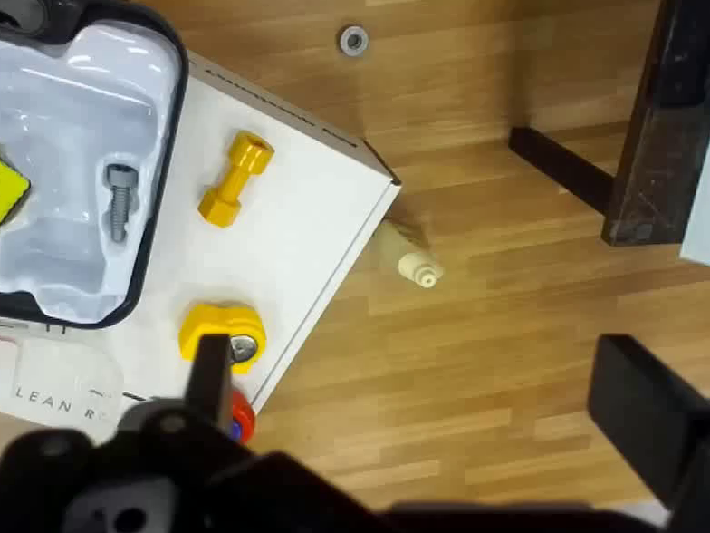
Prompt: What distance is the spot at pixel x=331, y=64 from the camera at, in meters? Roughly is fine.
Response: Close to 0.57 meters.

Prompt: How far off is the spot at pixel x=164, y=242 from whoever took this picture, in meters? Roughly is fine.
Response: I'd say 0.50 meters.

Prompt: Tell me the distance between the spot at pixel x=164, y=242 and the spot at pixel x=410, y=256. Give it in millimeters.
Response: Roughly 217 millimeters.

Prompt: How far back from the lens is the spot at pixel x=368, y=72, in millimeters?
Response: 583 millimeters.

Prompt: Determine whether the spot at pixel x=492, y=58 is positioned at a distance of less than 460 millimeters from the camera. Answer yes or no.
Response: no

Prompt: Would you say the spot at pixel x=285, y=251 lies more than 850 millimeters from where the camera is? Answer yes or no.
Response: no

